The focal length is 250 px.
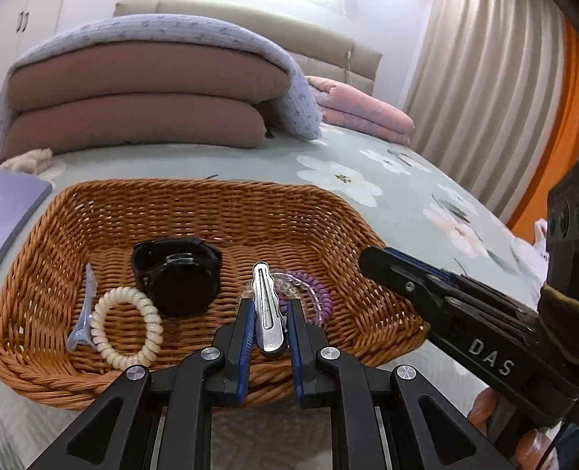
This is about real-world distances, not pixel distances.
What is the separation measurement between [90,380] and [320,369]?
9.6cm

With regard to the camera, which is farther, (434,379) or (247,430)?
(434,379)

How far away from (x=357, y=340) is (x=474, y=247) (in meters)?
0.454

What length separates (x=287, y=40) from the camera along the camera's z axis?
3.954 feet

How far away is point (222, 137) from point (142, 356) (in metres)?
0.443

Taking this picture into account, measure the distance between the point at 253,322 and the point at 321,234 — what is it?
172 millimetres

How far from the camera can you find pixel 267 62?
432 millimetres

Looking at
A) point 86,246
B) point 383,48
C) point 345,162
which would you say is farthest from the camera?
point 383,48

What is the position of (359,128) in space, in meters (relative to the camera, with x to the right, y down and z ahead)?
(0.358, -0.541, 1.137)

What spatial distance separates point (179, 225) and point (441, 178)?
1.131m

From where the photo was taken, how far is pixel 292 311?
0.349 feet

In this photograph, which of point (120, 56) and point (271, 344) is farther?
point (120, 56)

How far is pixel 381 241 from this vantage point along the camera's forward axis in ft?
0.684

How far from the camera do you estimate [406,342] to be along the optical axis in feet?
0.424

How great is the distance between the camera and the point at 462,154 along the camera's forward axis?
140.6 cm

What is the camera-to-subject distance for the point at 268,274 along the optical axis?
14.4cm

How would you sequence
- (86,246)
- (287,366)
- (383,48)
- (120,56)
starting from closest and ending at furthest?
1. (287,366)
2. (86,246)
3. (120,56)
4. (383,48)

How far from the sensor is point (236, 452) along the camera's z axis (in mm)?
102

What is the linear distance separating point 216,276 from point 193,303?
0.023m

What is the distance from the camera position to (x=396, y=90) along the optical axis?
182.2 cm

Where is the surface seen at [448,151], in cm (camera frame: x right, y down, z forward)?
(121.2, -63.1, 150.6)

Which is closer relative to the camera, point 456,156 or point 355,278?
point 355,278

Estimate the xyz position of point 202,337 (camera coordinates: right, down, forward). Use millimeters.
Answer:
(-59, 70, 150)
